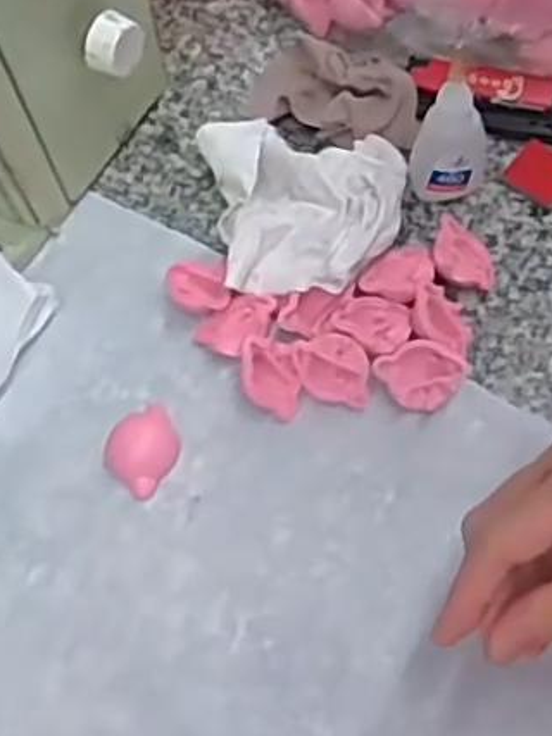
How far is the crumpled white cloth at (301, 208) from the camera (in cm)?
44.6
